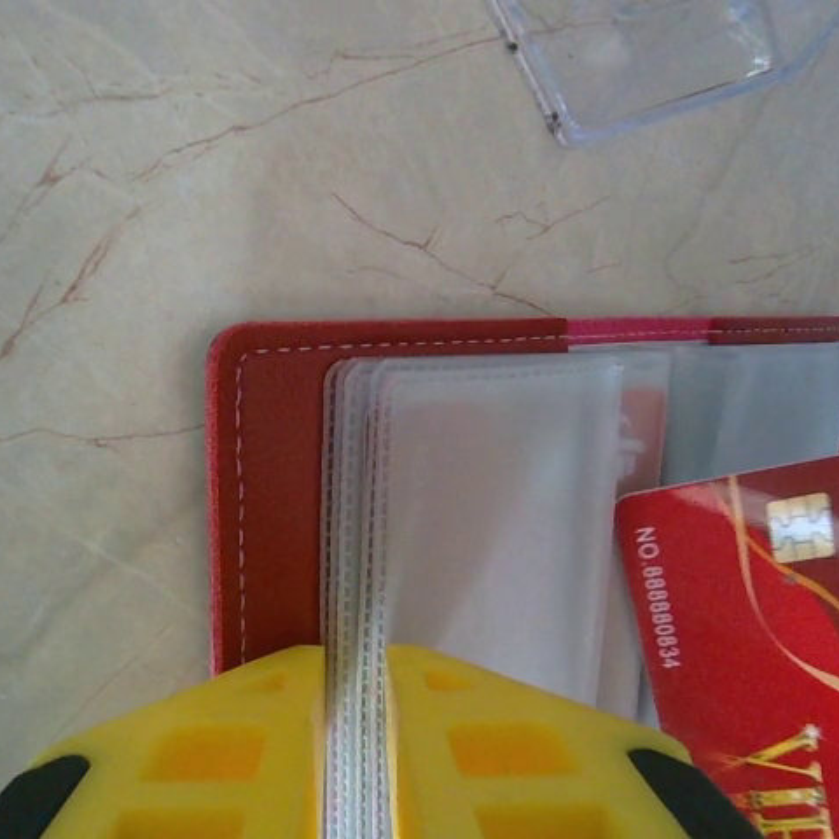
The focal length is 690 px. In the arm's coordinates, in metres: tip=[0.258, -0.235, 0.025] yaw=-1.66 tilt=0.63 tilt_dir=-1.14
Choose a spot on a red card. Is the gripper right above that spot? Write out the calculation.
Red card: pixel (778, 647)
Where the gripper would land: (354, 681)
Offset right in the image ≈ 0.061 m
Offset up in the image ≈ -0.002 m
Image right, in the arm's axes = (cos(yaw), sin(yaw)) = (cos(-1.66), sin(-1.66)) = (-0.089, -0.996)
Image up, in the arm's axes = (-sin(yaw), cos(yaw)) = (0.996, -0.089)
Move = offset right × image right + offset up × image up = 0.061 × (-0.089, -0.996) + (-0.002) × (0.996, -0.089) = (-0.007, -0.061) m
Goal = tip + move = (0.258, -0.235) + (-0.007, -0.061) = (0.251, -0.296) m
Length of the move = √((-0.007)² + (-0.061)²) = 0.061 m
Lined up (within 0.02 m)? 0.061 ≥ 0.02, so no
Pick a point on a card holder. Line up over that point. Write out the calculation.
Card holder: pixel (268, 507)
Where the gripper would land: (354, 681)
Offset right in the image ≈ -0.010 m
Offset up in the image ≈ 0.025 m
Image right, in the arm's axes = (cos(yaw), sin(yaw)) = (cos(-1.66), sin(-1.66)) = (-0.089, -0.996)
Image up, in the arm's axes = (-sin(yaw), cos(yaw)) = (0.996, -0.089)
Move = offset right × image right + offset up × image up = -0.010 × (-0.089, -0.996) + 0.025 × (0.996, -0.089) = (0.026, 0.008) m
Goal = tip + move = (0.258, -0.235) + (0.026, 0.008) = (0.284, -0.227) m
Length of the move = √(0.026² + 0.008²) = 0.027 m
Lined up already (within 0.02 m)? 0.027 ≥ 0.02, so no
